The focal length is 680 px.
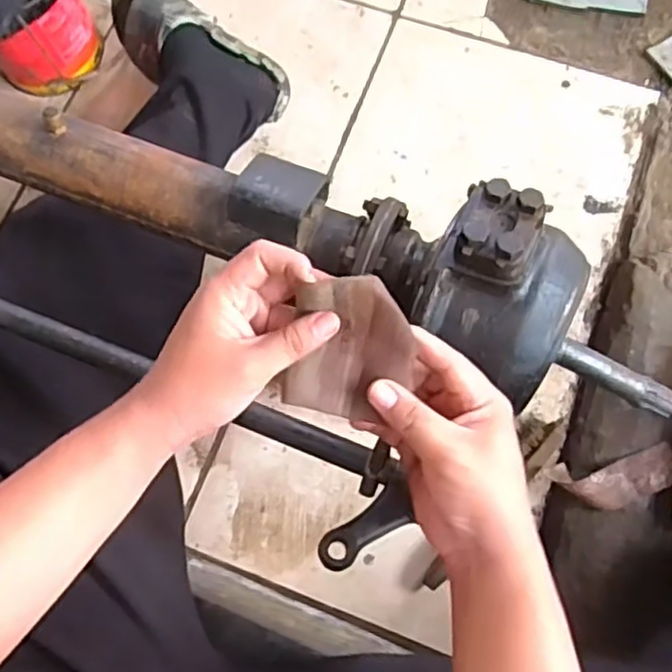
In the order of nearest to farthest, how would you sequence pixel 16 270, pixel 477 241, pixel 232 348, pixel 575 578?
pixel 232 348
pixel 477 241
pixel 16 270
pixel 575 578

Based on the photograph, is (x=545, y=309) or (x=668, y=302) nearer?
(x=545, y=309)

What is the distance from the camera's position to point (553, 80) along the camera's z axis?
0.944m

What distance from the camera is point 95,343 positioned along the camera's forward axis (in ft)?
1.803

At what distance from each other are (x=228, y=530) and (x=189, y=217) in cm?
41.4

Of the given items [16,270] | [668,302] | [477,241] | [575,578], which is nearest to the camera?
[477,241]

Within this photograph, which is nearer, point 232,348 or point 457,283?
point 232,348

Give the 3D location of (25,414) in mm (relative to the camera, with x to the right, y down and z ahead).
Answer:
(-245, 62, 551)

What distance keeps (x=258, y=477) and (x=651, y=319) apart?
520 mm

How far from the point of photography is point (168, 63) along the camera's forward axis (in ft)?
2.868

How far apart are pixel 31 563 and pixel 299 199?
316 millimetres

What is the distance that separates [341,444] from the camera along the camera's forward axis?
518mm

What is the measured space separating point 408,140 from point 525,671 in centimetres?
71.5

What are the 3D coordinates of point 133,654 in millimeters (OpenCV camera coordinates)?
(-134, 210, 468)

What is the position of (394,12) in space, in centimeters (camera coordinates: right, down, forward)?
(8.8, -48.1, 98.9)

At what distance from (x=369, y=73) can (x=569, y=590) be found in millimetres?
728

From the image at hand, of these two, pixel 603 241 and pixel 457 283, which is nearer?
pixel 457 283

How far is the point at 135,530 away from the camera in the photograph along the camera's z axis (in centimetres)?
54.1

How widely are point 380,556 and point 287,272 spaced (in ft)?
1.657

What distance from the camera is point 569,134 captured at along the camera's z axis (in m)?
0.924

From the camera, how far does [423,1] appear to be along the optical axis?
99.3 centimetres

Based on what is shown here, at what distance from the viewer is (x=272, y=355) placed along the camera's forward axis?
422 millimetres

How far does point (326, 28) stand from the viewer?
39.02 inches
